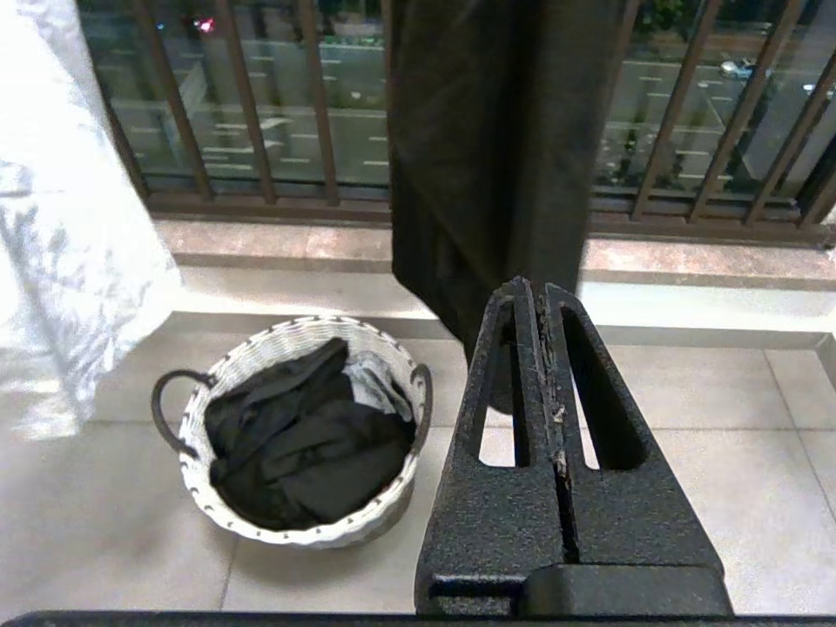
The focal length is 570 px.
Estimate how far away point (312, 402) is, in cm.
90.7
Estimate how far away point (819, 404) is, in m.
1.300
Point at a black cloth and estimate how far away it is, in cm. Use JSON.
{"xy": [312, 449], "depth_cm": 83.9}
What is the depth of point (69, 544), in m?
1.028
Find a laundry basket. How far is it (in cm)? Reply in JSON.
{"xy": [293, 338], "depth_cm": 96.1}
